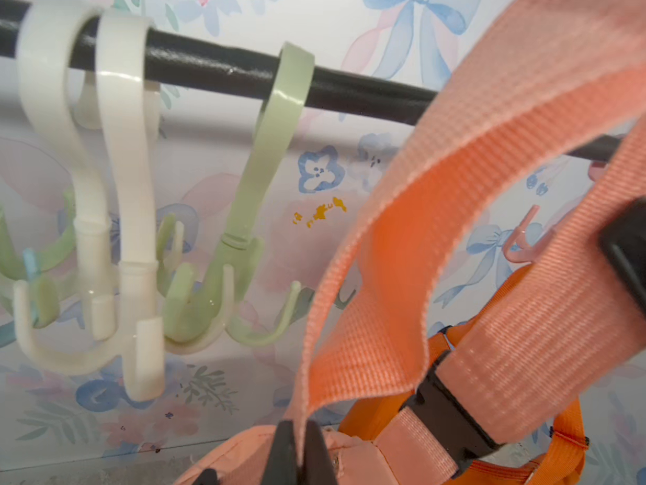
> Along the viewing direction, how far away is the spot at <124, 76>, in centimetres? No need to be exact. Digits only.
10
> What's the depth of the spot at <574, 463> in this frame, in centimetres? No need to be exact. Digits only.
35
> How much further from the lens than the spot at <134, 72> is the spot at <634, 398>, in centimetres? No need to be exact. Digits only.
57
